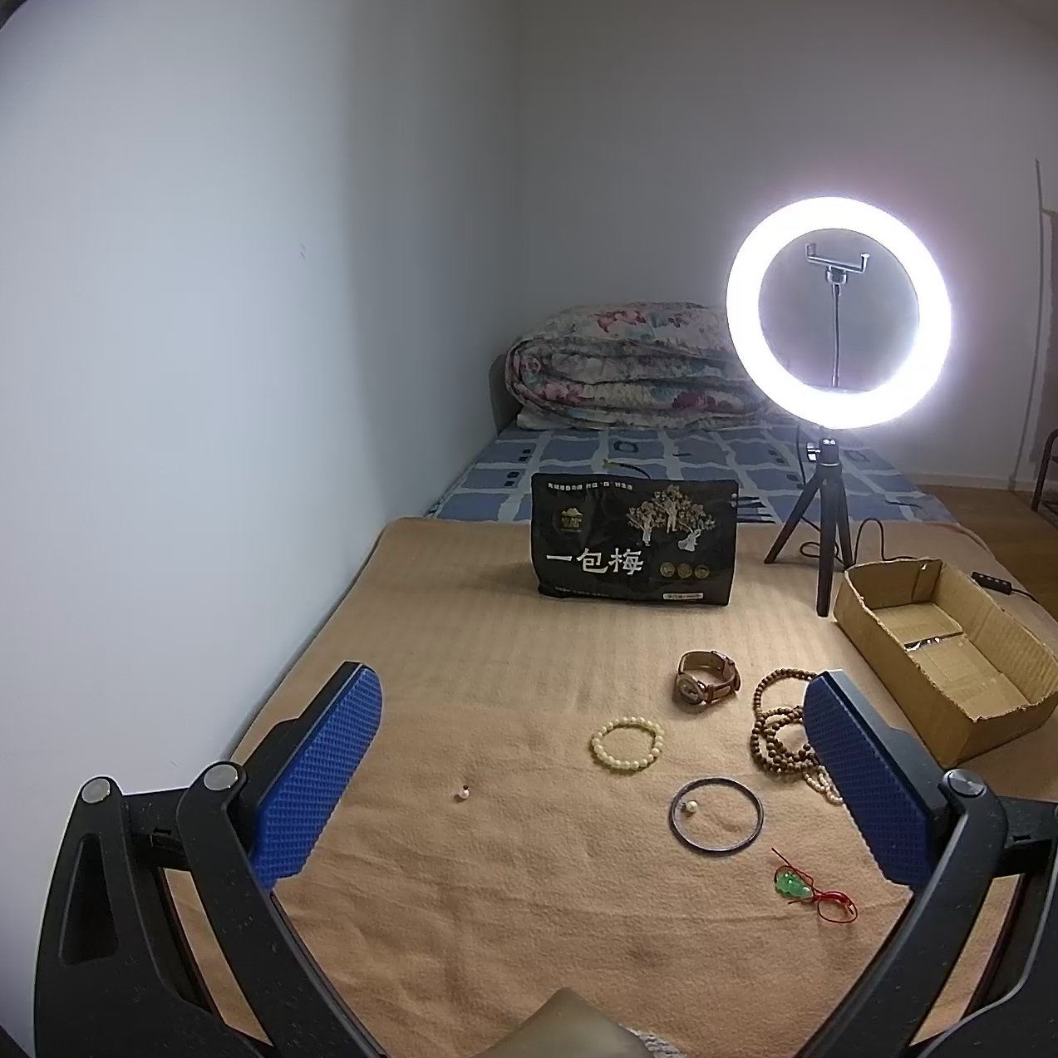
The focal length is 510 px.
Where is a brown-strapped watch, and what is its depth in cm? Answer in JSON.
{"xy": [693, 691], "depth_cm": 44.8}
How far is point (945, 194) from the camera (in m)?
1.293
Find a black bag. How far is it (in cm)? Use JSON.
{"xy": [619, 538], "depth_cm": 58.8}
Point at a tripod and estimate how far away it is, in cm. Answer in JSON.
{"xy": [827, 478], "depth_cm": 56.2}
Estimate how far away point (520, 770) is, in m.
0.382
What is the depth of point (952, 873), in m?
0.043
